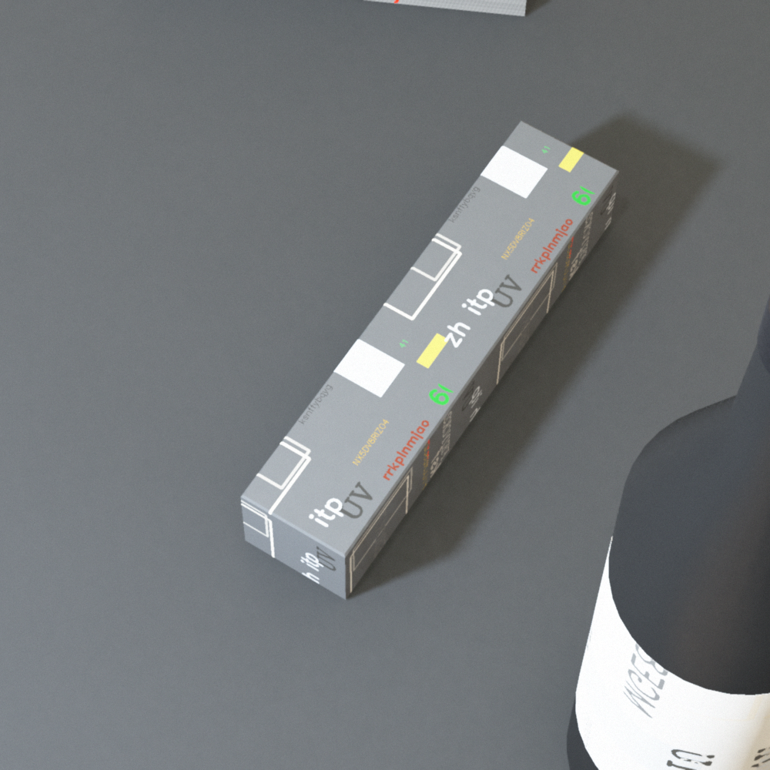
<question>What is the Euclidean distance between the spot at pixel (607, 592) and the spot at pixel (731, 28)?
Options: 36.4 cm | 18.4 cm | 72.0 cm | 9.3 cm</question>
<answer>36.4 cm</answer>
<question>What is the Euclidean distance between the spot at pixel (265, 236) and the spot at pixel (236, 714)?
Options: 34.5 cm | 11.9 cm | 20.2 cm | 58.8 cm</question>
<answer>20.2 cm</answer>
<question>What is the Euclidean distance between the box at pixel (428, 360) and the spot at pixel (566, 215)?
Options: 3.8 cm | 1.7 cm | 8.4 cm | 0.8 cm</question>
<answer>8.4 cm</answer>
